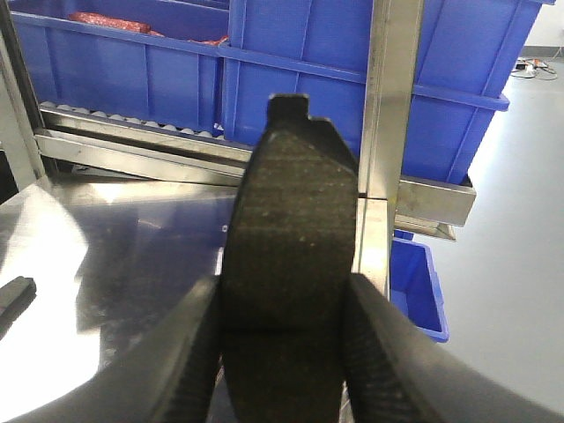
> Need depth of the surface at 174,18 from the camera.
106.0 cm
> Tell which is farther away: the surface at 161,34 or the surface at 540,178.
the surface at 540,178
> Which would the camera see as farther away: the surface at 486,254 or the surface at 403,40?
the surface at 486,254
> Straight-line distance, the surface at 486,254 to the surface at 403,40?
171.5 cm
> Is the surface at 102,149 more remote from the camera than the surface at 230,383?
yes
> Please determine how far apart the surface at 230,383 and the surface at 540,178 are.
297.9 cm
